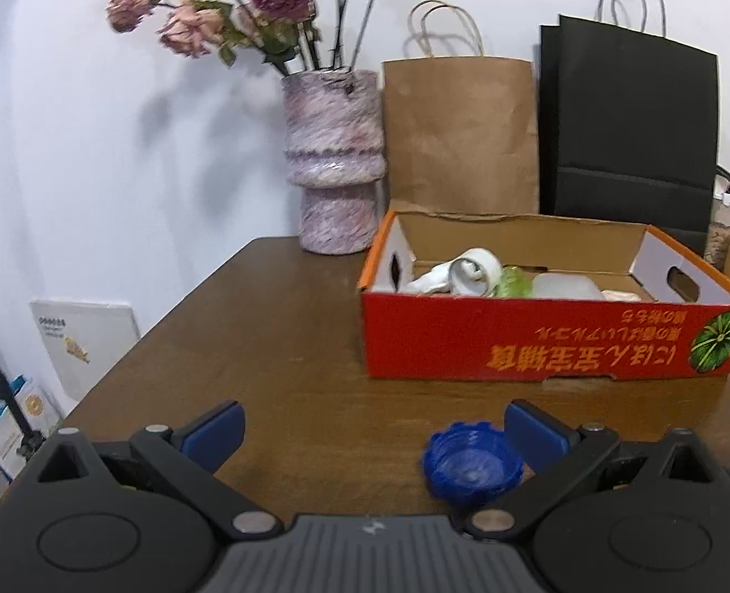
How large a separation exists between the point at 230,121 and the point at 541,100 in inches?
18.60

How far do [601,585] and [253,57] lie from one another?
68.6 cm

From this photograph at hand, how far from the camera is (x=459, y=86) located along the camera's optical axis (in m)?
0.471

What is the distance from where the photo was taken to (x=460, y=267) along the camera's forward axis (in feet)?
1.226

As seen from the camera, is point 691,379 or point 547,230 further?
point 547,230

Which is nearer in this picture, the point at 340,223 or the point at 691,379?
the point at 691,379

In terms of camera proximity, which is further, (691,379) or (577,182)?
(577,182)

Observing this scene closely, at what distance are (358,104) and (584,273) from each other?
346 mm

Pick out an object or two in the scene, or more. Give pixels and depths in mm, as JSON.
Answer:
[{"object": "black paper bag", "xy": [629, 123], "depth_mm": 398}, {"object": "brown table", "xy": [280, 353], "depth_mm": 333}, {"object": "red cardboard box", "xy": [541, 342], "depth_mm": 258}, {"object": "brown paper bag", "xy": [460, 129], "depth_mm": 488}, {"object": "blue scalloped cap", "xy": [470, 465], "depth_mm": 196}]

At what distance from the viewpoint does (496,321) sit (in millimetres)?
256

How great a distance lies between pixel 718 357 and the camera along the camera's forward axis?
0.241 metres

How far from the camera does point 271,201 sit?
638 mm

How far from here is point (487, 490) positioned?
0.173 metres

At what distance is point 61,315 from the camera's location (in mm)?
830

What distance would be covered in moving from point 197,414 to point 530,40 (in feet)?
2.002

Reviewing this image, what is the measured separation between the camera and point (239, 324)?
1.250ft

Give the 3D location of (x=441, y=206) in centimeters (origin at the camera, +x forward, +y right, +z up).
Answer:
(53.2, 10.2, 12.1)

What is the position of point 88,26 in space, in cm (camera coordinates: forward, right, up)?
(52.9, -55.0, 53.4)
